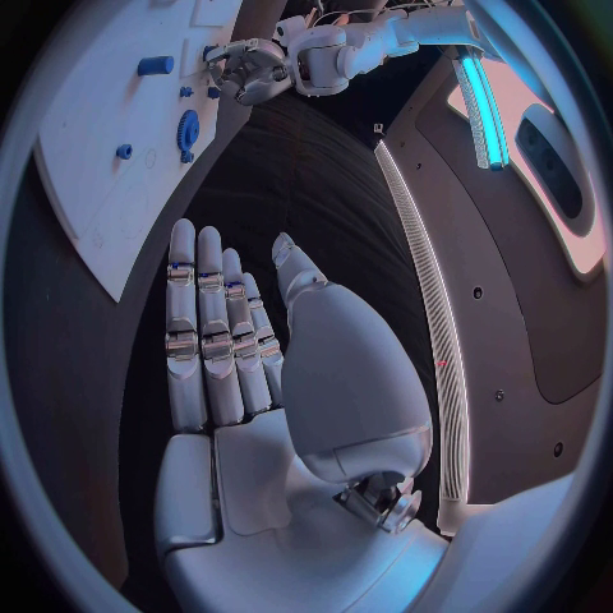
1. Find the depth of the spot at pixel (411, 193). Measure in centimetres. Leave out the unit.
165.0
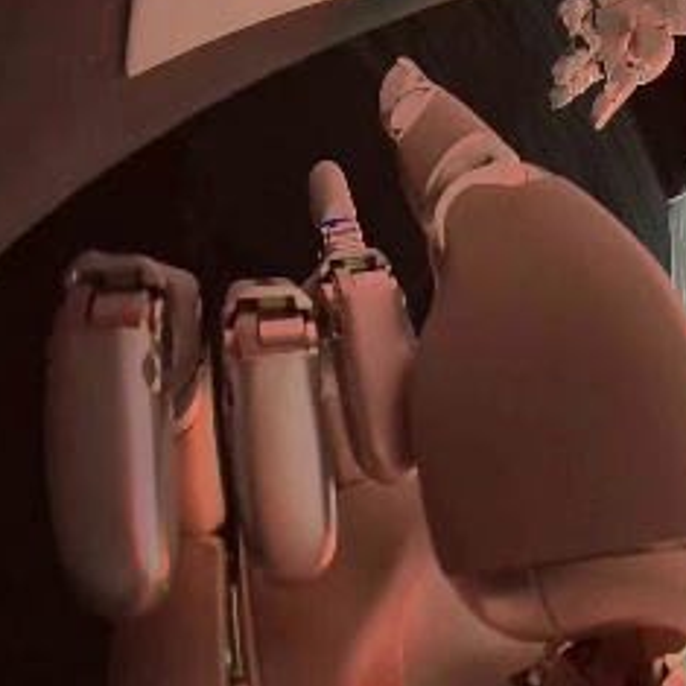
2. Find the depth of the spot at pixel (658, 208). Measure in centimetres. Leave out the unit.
205.0
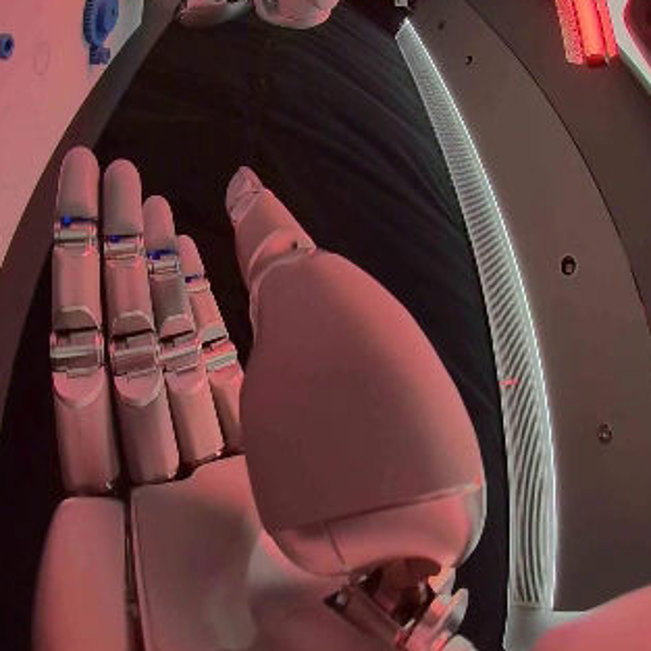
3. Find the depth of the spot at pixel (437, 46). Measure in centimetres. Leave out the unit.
193.8
